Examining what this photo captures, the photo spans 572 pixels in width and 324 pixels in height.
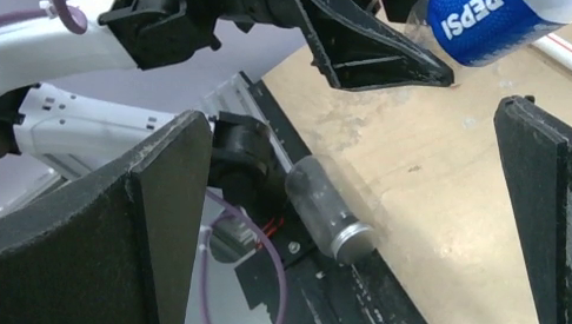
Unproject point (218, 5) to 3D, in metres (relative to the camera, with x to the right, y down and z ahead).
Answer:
(-0.049, -0.116, 0.378)

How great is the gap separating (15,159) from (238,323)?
411 mm

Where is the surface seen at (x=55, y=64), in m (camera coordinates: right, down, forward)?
(-0.186, -0.080, 0.432)

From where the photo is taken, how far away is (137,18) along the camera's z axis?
0.381 meters

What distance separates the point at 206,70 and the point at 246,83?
0.064 meters

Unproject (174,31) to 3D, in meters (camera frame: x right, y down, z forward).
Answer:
(-0.081, -0.097, 0.382)

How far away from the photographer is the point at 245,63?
0.791 meters

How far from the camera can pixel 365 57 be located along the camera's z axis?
33.4 centimetres

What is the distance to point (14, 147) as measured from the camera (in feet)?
1.604

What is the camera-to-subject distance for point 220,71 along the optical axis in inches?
30.84

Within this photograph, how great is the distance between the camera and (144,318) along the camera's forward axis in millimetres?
115

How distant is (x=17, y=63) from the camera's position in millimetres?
436

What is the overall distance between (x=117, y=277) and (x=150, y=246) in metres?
0.012

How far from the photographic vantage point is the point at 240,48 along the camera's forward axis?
777mm

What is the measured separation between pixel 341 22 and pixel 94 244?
259 millimetres

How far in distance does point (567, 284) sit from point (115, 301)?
3.51 inches

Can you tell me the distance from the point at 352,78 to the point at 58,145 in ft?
0.901

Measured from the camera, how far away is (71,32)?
1.314ft
